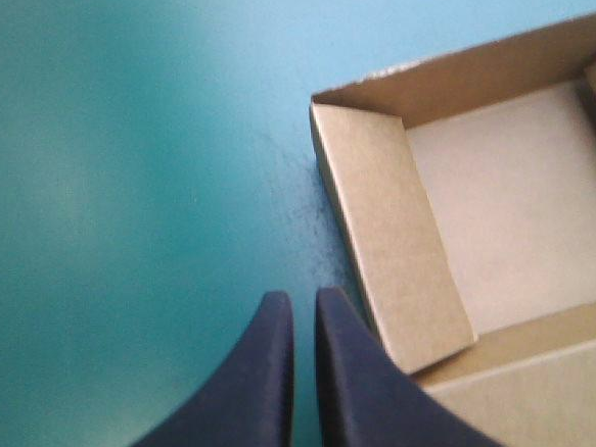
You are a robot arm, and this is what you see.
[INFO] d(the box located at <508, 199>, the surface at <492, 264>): 5.2 cm
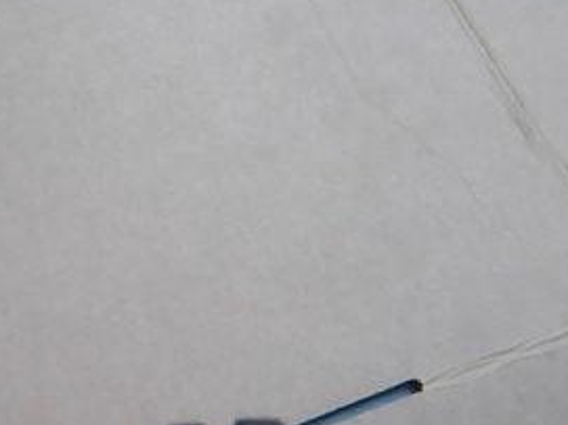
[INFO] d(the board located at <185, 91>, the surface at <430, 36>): 7.2 cm
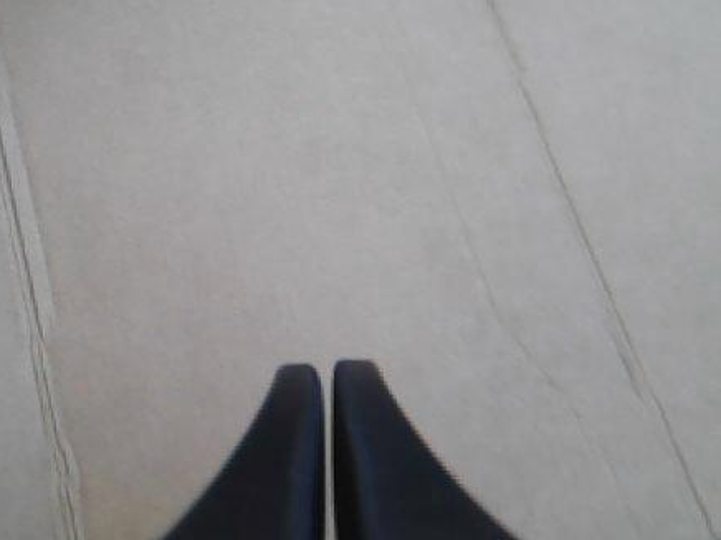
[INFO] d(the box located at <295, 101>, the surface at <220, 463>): 12.4 cm
